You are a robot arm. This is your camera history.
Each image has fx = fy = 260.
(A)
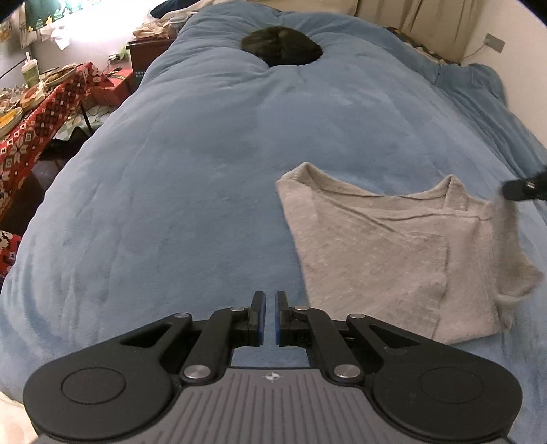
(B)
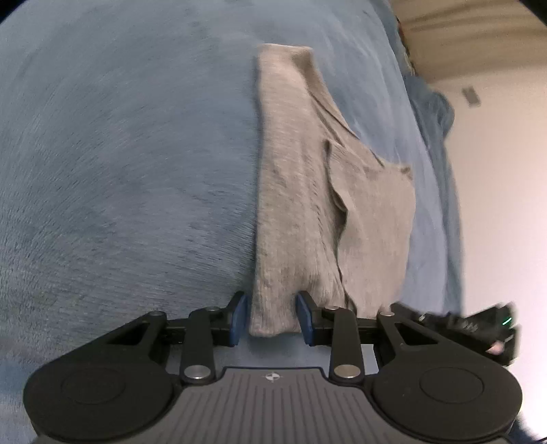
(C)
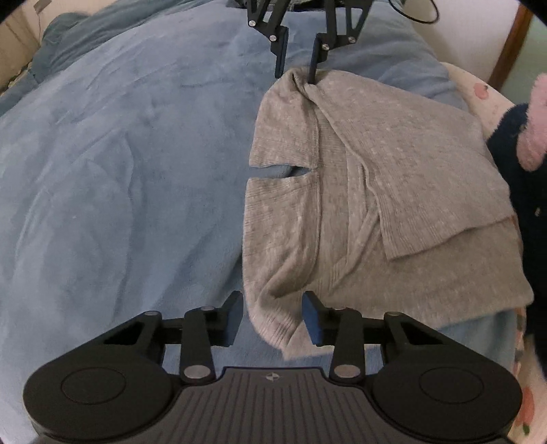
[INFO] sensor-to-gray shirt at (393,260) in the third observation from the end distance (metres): 0.25
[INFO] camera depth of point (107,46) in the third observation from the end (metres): 1.18
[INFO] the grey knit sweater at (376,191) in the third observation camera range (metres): 0.18
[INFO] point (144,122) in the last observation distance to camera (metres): 0.25
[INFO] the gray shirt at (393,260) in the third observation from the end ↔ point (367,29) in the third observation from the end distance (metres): 1.13
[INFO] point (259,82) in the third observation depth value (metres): 0.25
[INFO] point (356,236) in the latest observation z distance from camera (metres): 0.18
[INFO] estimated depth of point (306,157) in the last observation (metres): 0.20
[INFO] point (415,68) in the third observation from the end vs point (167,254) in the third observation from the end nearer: point (167,254) in the third observation from the end
